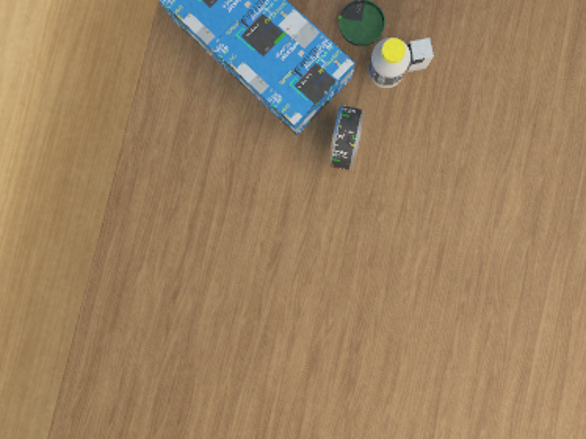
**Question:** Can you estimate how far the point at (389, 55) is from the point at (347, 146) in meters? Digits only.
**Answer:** 0.128

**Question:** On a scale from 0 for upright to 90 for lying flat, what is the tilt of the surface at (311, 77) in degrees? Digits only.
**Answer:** 90

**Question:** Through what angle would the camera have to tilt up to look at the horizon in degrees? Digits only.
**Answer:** 87

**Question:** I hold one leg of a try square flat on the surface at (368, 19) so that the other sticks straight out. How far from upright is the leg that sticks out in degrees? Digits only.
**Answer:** 0

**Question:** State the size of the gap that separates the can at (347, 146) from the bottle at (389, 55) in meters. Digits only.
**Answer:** 0.050

